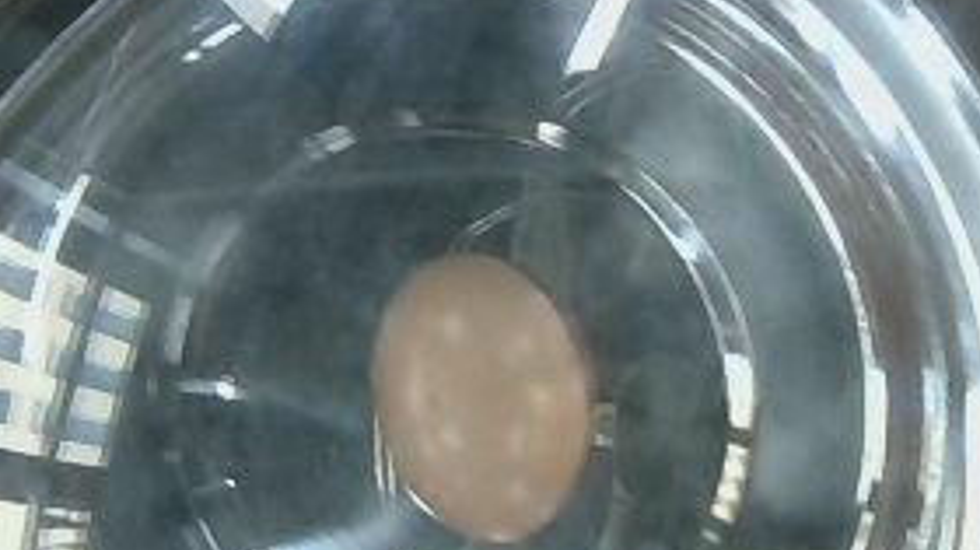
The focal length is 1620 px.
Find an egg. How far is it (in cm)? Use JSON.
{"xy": [477, 362], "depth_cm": 28.4}
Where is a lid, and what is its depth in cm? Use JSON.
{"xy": [603, 50], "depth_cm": 25.2}
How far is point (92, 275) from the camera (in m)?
0.230
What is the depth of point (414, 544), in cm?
28.2
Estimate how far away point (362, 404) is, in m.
0.273
